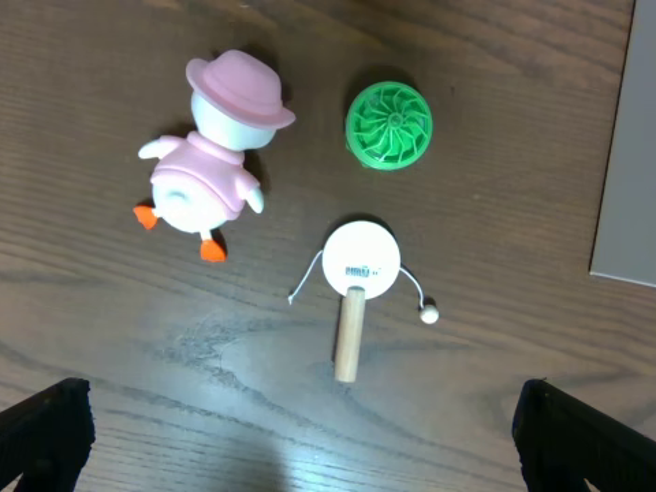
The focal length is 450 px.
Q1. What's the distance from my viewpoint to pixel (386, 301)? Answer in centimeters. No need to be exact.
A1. Approx. 30 cm

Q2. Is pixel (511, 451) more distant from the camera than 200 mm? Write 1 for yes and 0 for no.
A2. 1

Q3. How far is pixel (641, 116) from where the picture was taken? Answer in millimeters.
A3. Approx. 306 mm

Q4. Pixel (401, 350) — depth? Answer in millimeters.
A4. Approx. 303 mm

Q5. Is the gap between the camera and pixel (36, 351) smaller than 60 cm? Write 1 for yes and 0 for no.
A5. 1

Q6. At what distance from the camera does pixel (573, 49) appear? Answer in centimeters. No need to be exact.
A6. Approx. 30 cm

